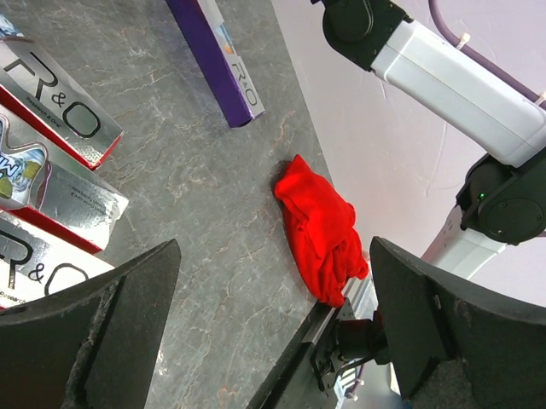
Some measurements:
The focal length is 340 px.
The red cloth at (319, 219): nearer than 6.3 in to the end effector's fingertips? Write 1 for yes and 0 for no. 0
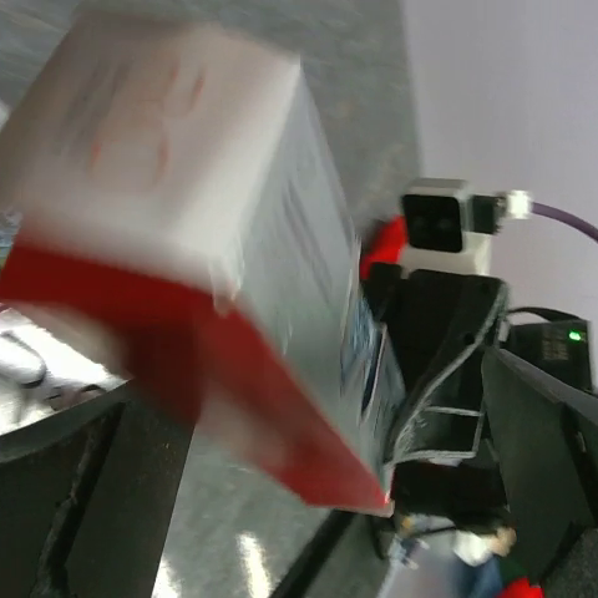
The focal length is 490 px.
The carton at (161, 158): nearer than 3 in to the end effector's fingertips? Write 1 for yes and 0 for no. 0
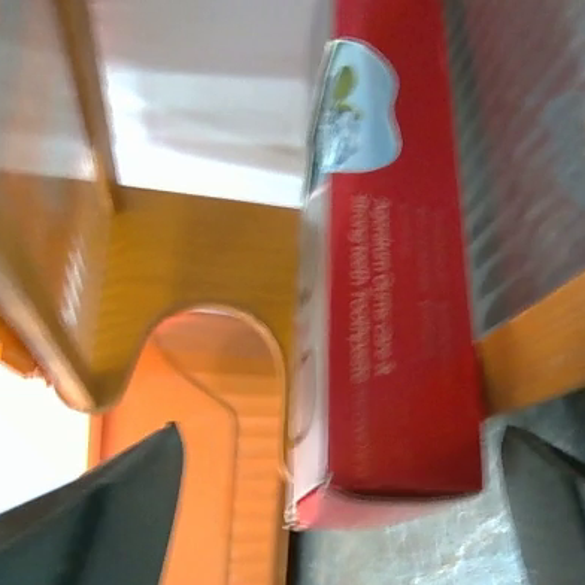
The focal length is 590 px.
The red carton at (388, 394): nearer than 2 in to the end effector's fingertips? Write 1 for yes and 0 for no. 1
